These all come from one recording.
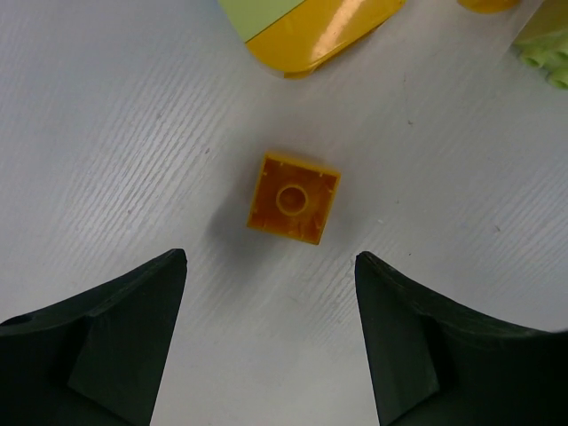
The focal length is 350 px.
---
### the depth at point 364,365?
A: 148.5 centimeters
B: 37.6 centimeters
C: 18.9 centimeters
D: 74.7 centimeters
C

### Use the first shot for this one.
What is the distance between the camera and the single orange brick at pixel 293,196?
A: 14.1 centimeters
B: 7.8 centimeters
A

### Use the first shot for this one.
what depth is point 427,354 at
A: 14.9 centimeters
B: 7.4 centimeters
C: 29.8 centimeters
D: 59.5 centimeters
B

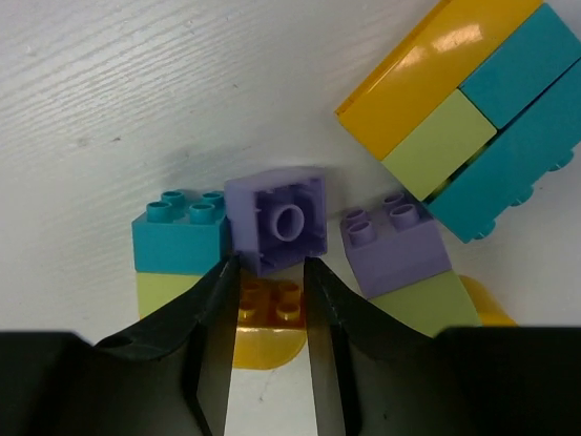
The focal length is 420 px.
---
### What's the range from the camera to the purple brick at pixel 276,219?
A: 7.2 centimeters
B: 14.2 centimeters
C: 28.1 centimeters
B

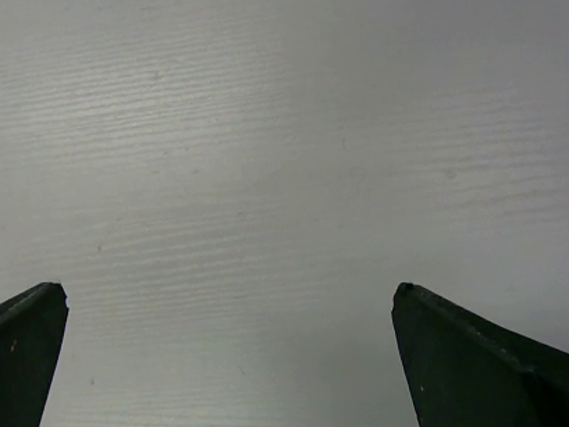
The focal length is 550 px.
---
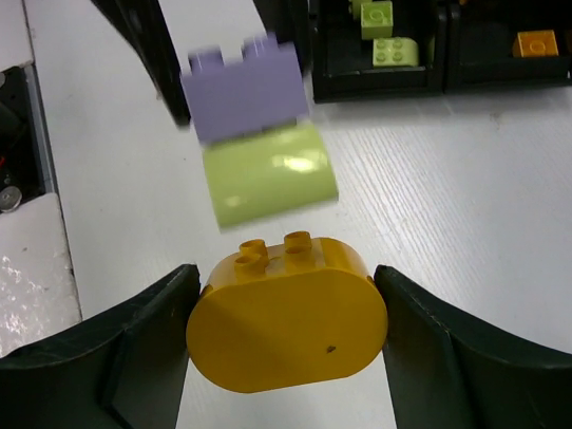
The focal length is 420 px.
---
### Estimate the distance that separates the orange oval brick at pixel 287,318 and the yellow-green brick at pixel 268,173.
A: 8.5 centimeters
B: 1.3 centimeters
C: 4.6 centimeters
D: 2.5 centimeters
C

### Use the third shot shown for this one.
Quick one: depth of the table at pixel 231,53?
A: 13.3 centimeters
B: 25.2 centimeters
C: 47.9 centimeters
B

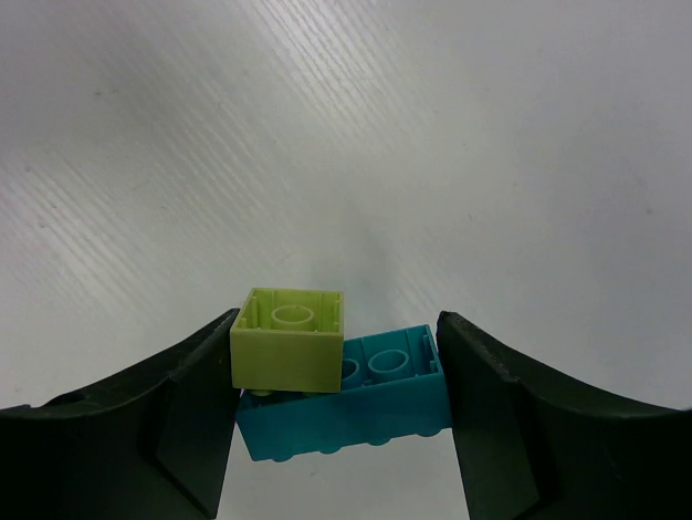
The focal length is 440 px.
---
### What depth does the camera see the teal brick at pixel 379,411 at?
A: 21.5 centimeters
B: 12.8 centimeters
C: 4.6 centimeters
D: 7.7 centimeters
B

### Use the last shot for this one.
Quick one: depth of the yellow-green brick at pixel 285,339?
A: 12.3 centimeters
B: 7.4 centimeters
A

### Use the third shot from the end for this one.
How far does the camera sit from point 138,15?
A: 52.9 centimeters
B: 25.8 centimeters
B

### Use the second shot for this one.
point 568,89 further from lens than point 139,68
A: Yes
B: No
B

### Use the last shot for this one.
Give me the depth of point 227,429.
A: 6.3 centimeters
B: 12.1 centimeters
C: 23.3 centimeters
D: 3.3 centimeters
B

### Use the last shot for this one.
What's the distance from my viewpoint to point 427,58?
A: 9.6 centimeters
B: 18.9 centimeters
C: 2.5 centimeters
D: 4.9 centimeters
B

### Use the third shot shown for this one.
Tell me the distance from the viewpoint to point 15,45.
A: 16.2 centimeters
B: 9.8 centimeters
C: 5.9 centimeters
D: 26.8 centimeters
D

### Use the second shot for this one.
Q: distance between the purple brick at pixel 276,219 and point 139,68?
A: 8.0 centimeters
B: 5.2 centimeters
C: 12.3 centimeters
A

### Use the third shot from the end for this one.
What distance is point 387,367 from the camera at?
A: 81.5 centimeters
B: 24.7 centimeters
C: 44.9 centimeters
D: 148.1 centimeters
B

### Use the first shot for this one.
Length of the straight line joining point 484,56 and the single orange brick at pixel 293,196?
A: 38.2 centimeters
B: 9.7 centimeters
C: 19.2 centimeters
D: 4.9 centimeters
B

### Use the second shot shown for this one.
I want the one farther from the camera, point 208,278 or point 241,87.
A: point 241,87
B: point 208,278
A

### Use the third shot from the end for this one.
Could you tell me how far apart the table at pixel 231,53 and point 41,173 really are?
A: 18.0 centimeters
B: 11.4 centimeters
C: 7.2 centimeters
B

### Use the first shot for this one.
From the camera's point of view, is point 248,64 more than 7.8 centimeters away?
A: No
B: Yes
B

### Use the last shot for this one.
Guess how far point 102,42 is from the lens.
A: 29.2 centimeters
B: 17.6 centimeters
B

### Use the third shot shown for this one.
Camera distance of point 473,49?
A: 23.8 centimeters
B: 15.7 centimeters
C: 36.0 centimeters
A

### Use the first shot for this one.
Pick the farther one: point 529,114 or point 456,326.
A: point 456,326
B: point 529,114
B

